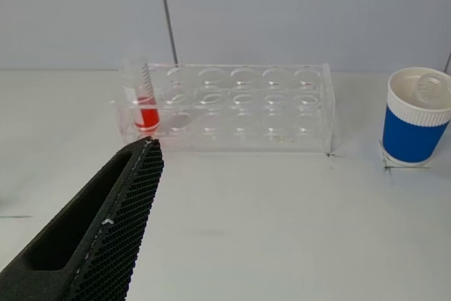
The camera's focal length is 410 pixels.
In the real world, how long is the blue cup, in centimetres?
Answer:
~10.7 cm
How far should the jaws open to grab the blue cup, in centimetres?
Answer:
~6.5 cm
